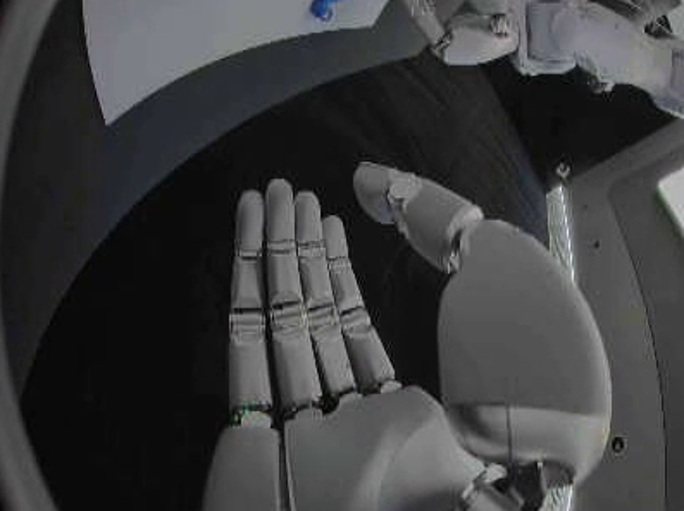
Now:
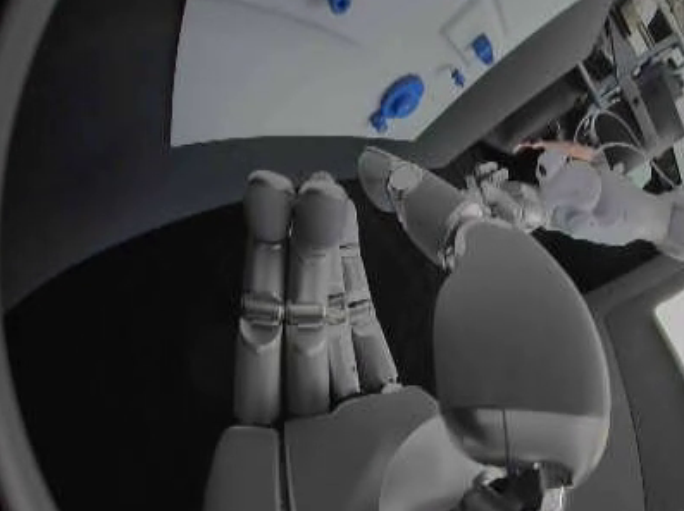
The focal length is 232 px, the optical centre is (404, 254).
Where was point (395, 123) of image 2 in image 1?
[340, 5]
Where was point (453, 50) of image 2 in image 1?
out of view
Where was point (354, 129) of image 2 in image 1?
[297, 27]
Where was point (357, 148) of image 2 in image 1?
[309, 48]
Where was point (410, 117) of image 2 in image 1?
out of view
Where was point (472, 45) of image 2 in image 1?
out of view
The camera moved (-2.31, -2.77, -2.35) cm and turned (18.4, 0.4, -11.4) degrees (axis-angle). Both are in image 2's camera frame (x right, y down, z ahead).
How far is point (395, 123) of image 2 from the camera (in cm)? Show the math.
Same point in image 1: (340, 5)
Lens distortion: too large to triangulate
Depth by eye ~ 34.7 cm
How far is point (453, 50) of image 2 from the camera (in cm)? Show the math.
Same point in image 1: out of view, so can't triangulate
Depth by eye ~ 24.7 cm
